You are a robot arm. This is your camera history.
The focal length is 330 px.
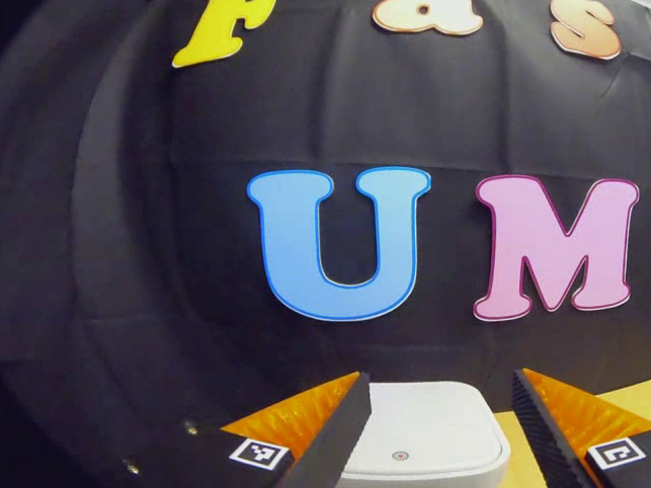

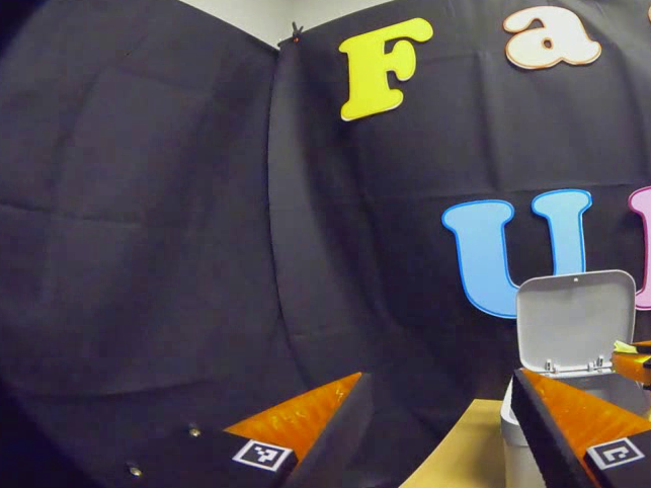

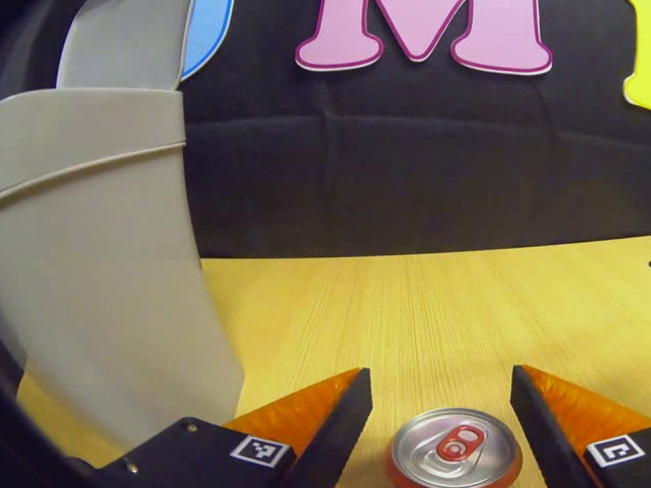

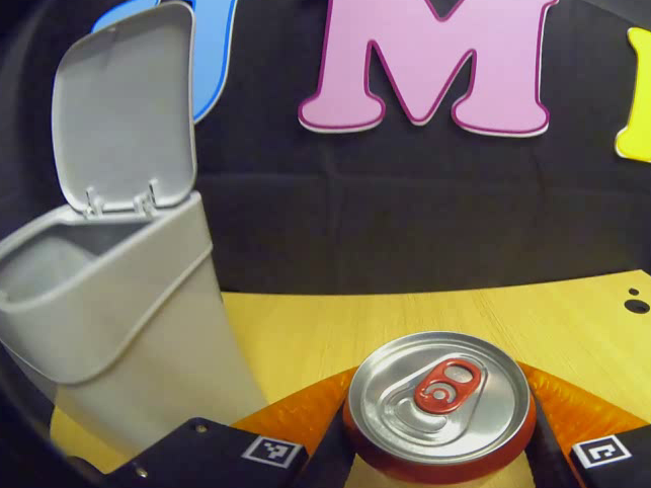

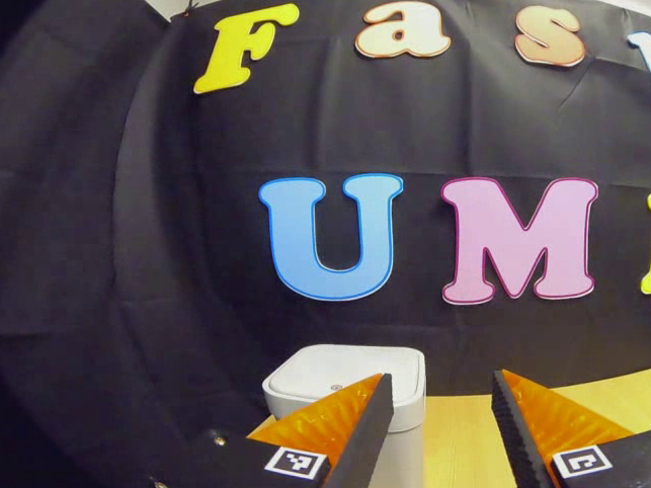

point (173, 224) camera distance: 85.7 centimeters
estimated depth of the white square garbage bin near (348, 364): 46.7 centimeters
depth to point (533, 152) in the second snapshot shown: 56.0 centimeters
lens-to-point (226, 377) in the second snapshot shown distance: 70.6 centimeters
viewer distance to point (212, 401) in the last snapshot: 90.2 centimeters
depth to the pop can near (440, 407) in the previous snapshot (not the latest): 9.5 centimeters
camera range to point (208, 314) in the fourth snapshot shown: 26.1 centimeters
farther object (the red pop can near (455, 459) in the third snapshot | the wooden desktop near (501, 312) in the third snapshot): The wooden desktop
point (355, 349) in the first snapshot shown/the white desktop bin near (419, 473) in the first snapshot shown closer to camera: The white desktop bin near (419, 473) in the first snapshot shown
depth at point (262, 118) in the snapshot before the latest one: 43.0 centimeters
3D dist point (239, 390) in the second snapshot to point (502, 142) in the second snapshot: 91.0 centimeters
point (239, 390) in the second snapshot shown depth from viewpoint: 71.7 centimeters
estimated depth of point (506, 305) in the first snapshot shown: 53.4 centimeters
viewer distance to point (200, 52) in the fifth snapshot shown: 81.5 centimeters
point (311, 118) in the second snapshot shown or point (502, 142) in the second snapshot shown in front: Point (502, 142) in the second snapshot shown
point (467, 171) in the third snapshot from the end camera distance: 43.6 centimeters
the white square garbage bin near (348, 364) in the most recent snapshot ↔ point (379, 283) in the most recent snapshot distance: 29.4 centimeters
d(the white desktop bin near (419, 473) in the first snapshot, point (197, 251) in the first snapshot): 61.5 centimeters
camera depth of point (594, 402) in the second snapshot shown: 7.7 centimeters
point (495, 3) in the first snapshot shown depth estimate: 45.5 centimeters
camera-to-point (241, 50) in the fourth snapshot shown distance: 38.0 centimeters
